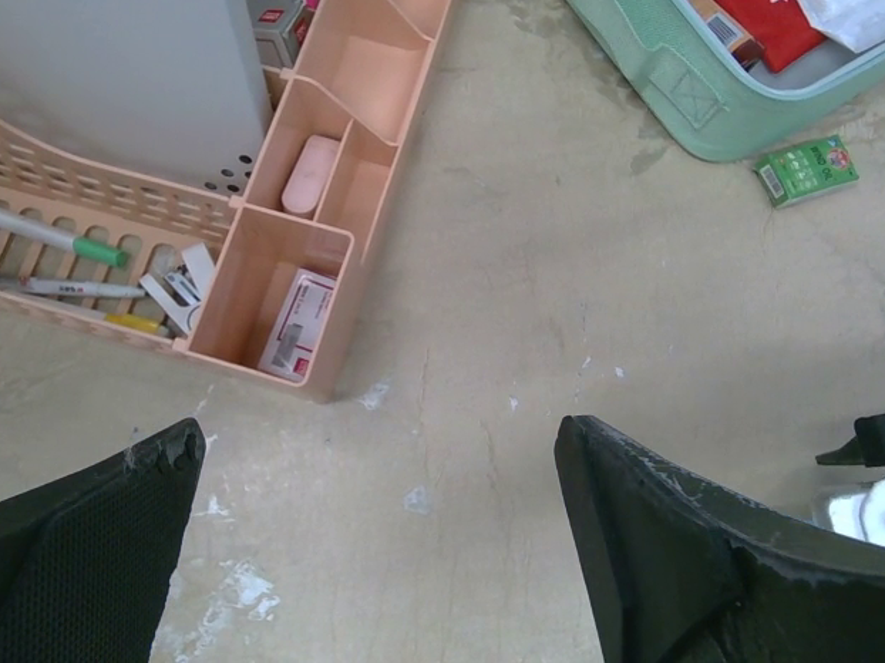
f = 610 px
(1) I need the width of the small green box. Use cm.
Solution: approx. 3.6cm
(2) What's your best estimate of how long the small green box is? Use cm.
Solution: approx. 5.9cm
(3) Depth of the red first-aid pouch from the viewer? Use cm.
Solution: approx. 41.9cm
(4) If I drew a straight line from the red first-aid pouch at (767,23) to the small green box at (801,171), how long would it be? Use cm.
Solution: approx. 10.9cm
